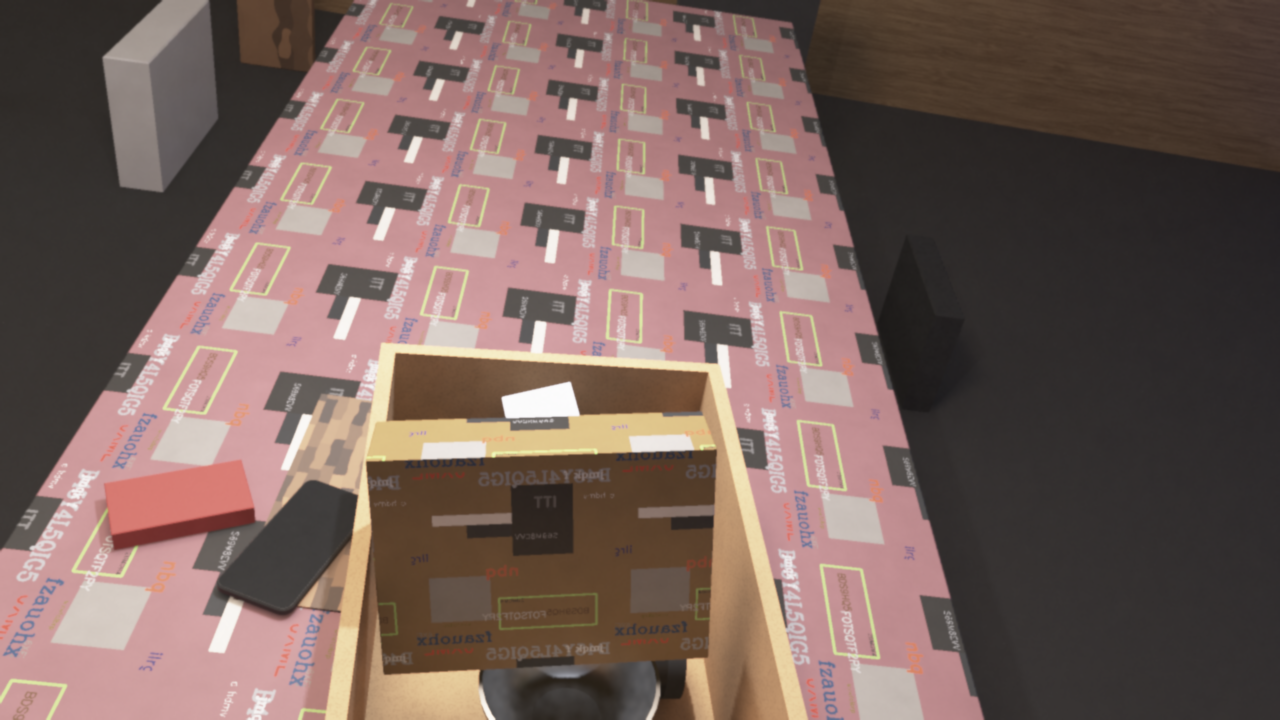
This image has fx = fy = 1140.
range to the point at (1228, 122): 448 cm
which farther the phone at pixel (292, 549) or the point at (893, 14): the point at (893, 14)
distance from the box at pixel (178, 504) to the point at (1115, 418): 260 cm
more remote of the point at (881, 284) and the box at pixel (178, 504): the point at (881, 284)
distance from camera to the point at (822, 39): 439 cm
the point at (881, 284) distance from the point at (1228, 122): 206 cm
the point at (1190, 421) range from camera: 304 cm
